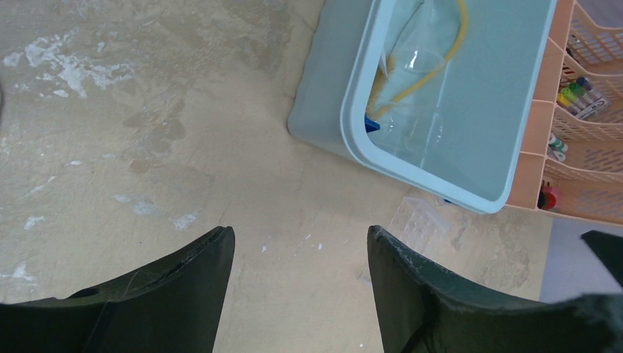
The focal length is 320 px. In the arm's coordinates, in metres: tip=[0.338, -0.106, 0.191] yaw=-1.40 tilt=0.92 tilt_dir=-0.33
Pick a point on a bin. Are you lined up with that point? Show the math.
Bin: at (353, 140)
Spot straight below the gripper: (207, 196)
Gap right in the picture ≈ 0.058 m
Gap up in the picture ≈ 0.047 m
Picture right, in the arm's axes = (cos(yaw), sin(yaw)) = (cos(-1.40), sin(-1.40)) = (0.170, -0.985)
Picture up, in the arm's axes = (-sin(yaw), cos(yaw)) = (0.985, 0.170)
Move = gap right × picture right + gap up × picture up = 0.058 × (0.170, -0.985) + 0.047 × (0.985, 0.170) = (0.056, -0.049) m
Target = tip + move = (0.338, -0.106) + (0.056, -0.049) = (0.394, -0.155) m
Distance to move = √(0.056² + (-0.049)²) = 0.074 m
Lined up (within 0.02 m)? 0.074 ≥ 0.02, so no
